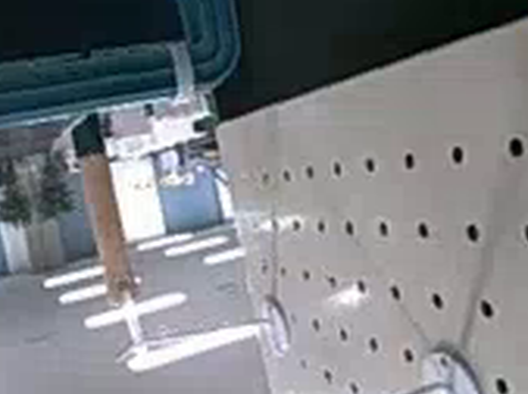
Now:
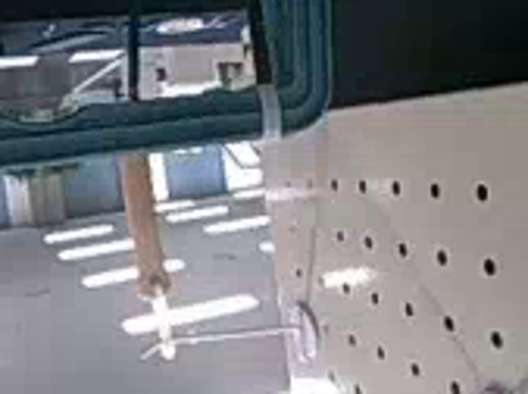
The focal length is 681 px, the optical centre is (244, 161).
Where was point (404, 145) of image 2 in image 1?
[339, 125]
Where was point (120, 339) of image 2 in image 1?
[124, 379]
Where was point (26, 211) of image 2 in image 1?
[24, 257]
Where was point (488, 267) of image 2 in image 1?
[423, 231]
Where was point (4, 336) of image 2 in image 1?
[9, 384]
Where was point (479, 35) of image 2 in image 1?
[397, 15]
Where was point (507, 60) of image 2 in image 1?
[423, 35]
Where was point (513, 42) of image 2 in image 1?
[426, 16]
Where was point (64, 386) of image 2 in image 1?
out of view
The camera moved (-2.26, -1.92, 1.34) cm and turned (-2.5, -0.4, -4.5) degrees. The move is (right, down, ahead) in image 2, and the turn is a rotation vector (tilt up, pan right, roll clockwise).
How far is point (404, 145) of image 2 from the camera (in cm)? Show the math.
In image 1: (339, 125)
Lens distortion: small
Corrected for the turn = (339, 125) rotated by (2.5, 0.4, 4.5) degrees = (348, 103)
Disparity in x = 348 − 404 = -56 px
Pixels from centre = 348 − 244 = 104 px
Depth = (focal length × move right − pixels from centre × move ahead) ÷ disparity = (681 × (-2.26) − 104 × 1.34) ÷ (-56) = (-1539.06 − 139.36) ÷ (-56) = -1678.42 ÷ (-56) = 30.0 cm
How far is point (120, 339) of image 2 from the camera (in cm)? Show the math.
In image 1: (124, 379)
Lens distortion: small
Corrected for the turn = (124, 379) rotated by (2.5, 0.4, 4.5) degrees = (115, 337)
Disparity in x = 115 − 120 = -5 px, too small to triangulate
Depth ≈ 404.2 cm
